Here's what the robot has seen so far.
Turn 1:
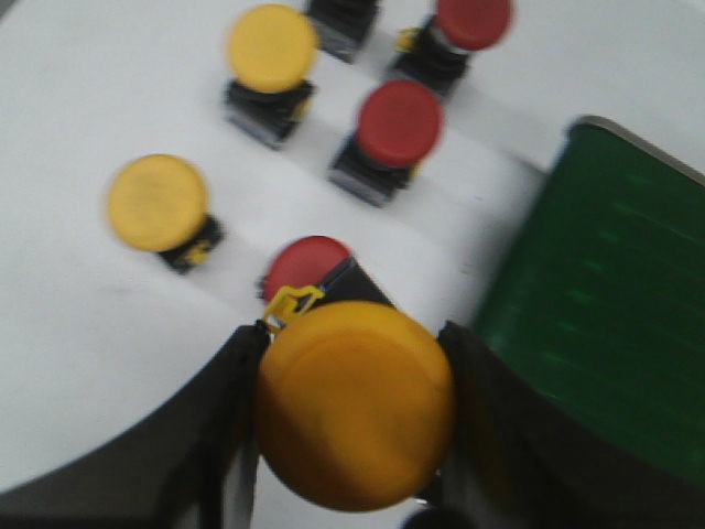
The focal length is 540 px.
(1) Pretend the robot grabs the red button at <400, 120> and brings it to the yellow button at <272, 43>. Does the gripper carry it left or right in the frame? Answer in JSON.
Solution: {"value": "left"}
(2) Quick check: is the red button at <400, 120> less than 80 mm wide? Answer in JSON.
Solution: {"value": true}
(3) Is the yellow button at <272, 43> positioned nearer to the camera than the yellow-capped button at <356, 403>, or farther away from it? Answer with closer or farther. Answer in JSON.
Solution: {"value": "farther"}
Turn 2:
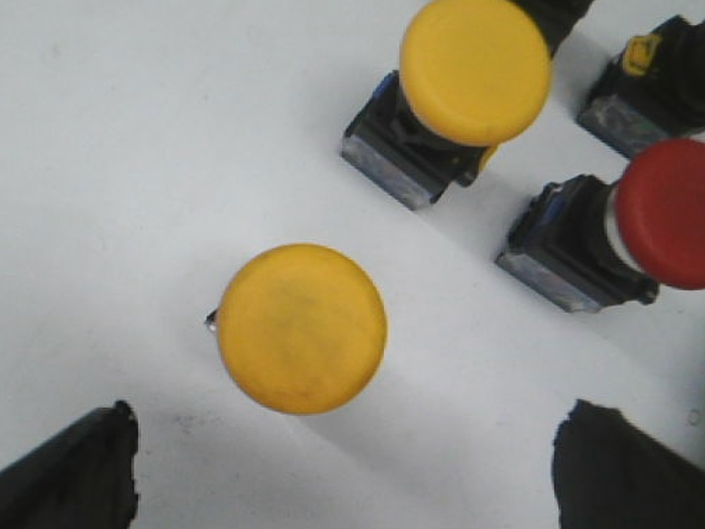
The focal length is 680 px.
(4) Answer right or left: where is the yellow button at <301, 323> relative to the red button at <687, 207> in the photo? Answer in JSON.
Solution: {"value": "left"}
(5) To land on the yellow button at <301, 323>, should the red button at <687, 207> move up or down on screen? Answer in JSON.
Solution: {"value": "down"}
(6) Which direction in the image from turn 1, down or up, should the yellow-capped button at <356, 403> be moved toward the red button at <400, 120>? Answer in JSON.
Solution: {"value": "up"}
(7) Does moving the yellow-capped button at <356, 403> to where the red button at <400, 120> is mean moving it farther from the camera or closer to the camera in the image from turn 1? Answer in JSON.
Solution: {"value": "farther"}
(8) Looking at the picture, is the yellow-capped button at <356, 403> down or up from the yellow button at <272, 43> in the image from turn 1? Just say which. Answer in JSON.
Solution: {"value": "down"}
